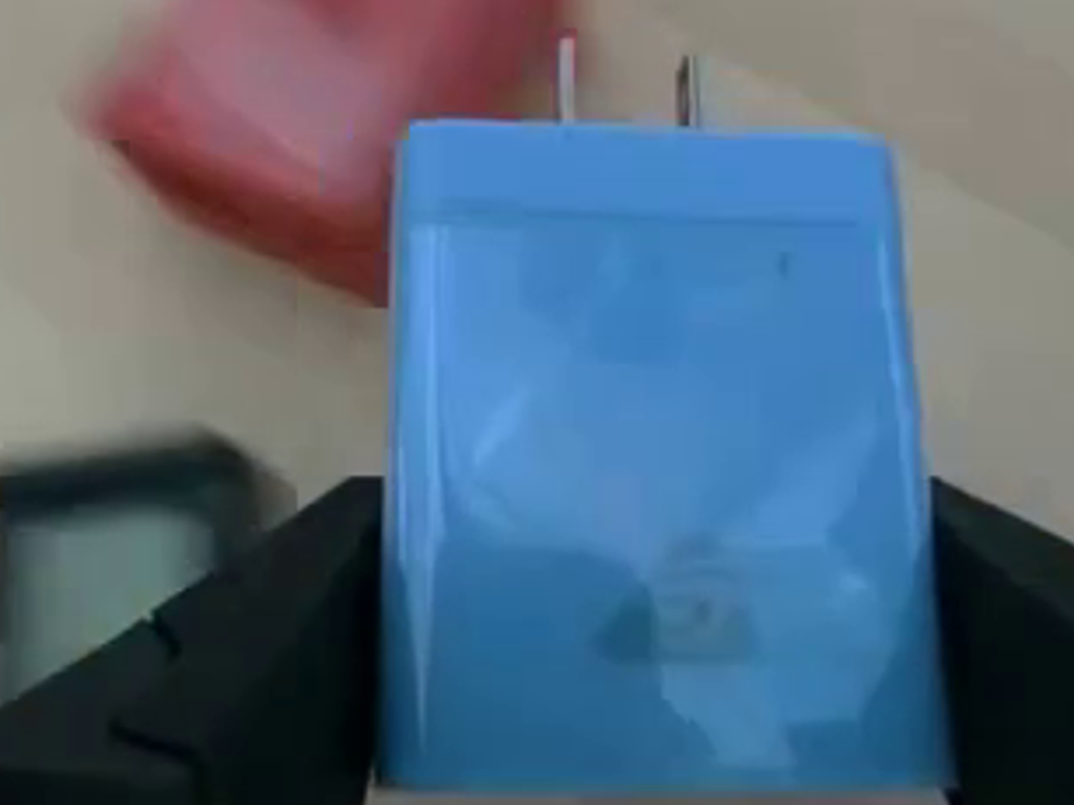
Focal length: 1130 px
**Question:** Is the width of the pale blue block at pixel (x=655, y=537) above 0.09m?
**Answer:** No.

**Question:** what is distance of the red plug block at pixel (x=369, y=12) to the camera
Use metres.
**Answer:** About 0.145m.

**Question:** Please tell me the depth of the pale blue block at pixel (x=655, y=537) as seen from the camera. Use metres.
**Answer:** About 0.086m.

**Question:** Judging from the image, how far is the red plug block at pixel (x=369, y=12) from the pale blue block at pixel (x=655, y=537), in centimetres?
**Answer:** About 8.7cm.

